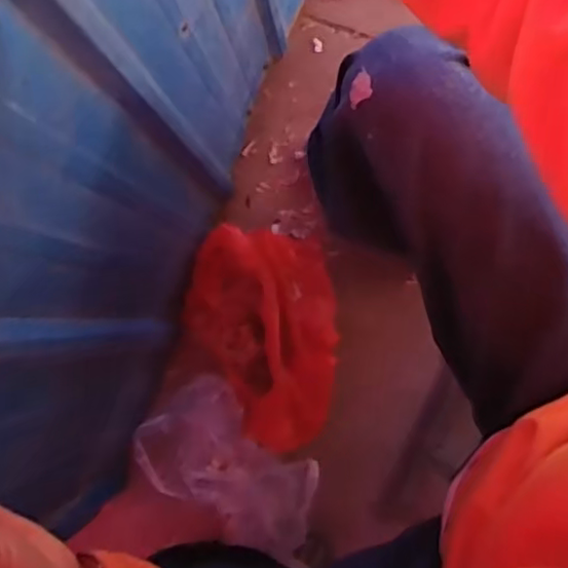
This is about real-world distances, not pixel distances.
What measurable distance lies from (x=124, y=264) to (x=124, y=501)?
0.426 m

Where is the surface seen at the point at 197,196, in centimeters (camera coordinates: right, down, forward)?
(-11.0, -11.2, 84.0)

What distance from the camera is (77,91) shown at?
0.454m

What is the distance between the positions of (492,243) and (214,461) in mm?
589

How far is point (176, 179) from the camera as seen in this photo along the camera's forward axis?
0.731 m

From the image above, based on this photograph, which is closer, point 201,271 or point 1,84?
point 1,84

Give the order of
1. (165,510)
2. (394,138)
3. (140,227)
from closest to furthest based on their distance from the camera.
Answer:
(394,138), (140,227), (165,510)

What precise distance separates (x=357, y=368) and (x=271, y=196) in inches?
10.94

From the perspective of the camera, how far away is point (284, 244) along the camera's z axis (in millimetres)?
929

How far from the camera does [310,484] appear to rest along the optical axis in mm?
818

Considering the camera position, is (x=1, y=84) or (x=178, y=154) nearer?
(x=1, y=84)

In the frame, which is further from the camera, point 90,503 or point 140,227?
point 90,503

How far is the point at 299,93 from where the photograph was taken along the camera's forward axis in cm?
95.9

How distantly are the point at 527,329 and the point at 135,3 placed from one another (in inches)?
15.32

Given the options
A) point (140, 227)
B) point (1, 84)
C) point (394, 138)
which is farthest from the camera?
point (140, 227)

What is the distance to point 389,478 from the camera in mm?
914

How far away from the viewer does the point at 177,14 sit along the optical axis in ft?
1.918

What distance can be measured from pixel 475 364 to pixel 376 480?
422 millimetres

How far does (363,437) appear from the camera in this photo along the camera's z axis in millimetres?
922

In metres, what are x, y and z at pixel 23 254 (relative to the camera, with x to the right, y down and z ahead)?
(-0.179, -0.020, 0.451)

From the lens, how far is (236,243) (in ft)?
2.826

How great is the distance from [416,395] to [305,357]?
17.0 cm

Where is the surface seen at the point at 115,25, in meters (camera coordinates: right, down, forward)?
(-0.123, -0.190, 0.479)
